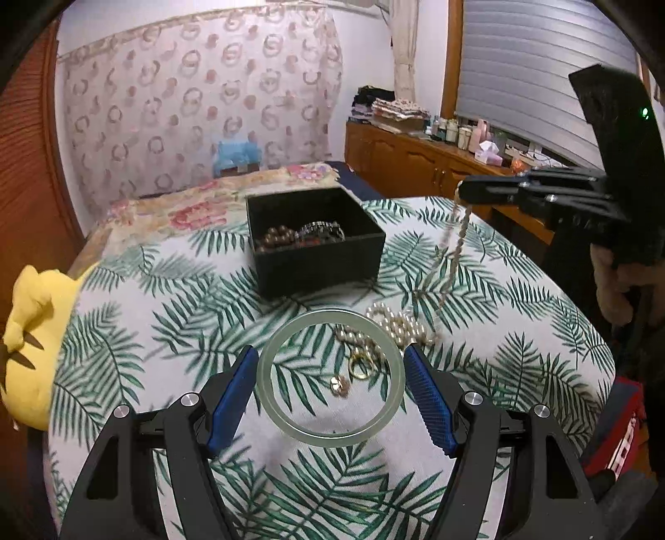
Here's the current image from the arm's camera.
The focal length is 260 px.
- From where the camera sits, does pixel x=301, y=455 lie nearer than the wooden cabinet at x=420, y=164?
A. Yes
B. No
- A
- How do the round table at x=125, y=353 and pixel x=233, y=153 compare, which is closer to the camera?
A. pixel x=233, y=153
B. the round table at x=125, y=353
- B
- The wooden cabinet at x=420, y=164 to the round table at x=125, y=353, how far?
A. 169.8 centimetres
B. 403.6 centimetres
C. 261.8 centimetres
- A
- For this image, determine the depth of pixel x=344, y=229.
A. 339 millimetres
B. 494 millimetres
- A
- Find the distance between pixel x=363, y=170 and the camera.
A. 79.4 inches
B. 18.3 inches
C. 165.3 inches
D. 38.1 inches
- A
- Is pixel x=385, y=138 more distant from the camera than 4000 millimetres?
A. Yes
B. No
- B
